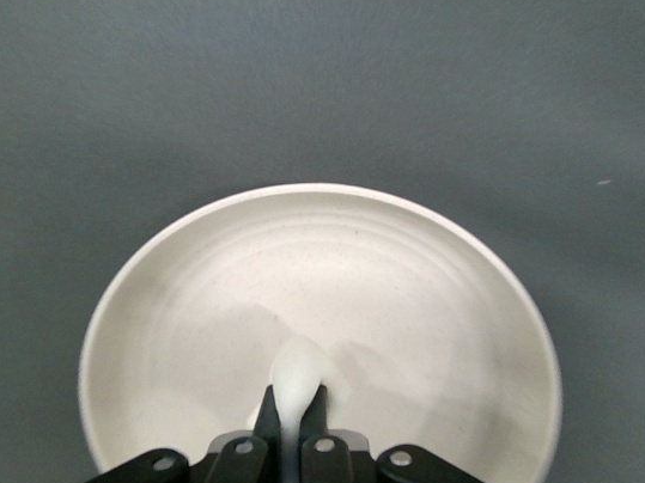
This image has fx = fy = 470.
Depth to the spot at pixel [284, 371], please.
20.5 cm

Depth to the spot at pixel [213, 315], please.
21.1 cm

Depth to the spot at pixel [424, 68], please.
18.4 cm

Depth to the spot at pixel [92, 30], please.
18.7 cm

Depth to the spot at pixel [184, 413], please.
21.8 cm

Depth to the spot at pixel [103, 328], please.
20.1 cm

